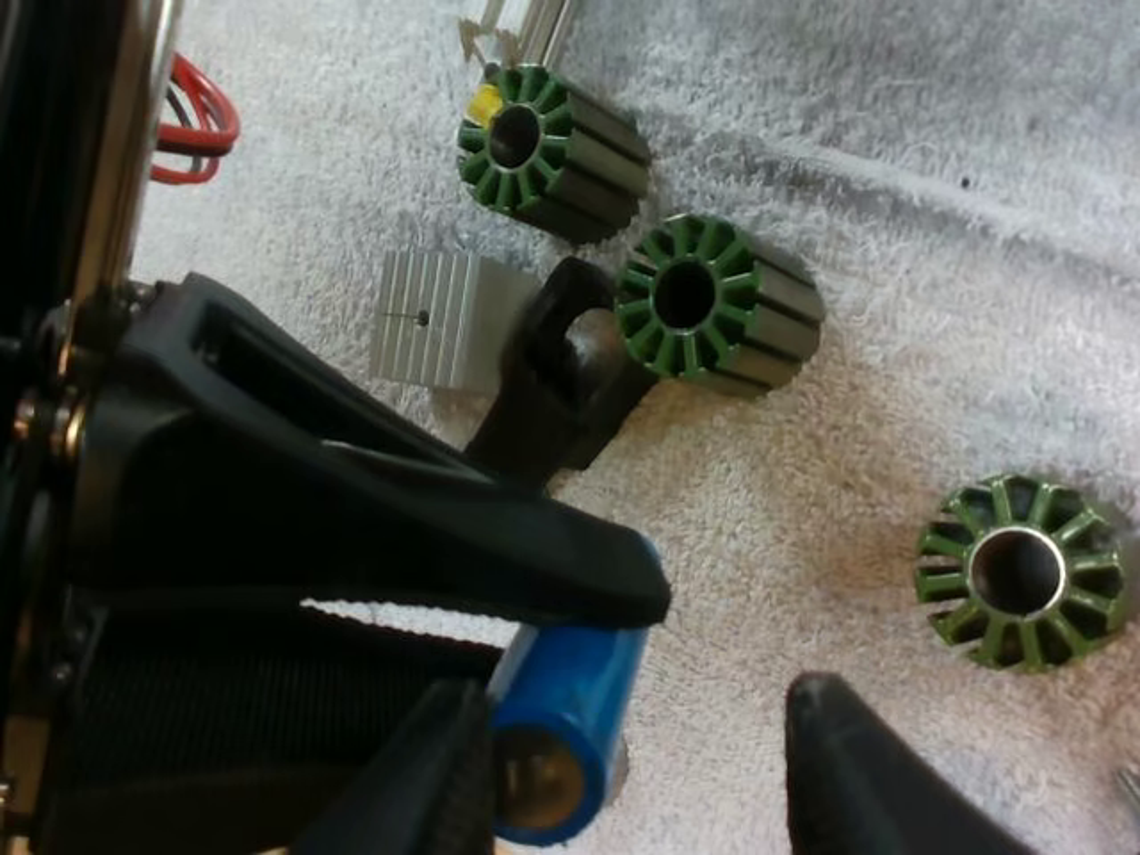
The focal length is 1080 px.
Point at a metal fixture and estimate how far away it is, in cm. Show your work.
Location: (1023, 565)
Edges: (1012, 667), (1032, 477)
Apparent size = √((1032 - 1012)² + (667 - 477)²) = 191 px
Real size ≈ 3.8 cm
Distance = focal length × real size / apparent size = 1080 × 3.8 / 191 = 21.5 cm
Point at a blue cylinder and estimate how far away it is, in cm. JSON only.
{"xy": [560, 686], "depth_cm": 12.5}
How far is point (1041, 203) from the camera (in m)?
0.25
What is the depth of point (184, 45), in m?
0.43
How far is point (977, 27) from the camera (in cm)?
26.2
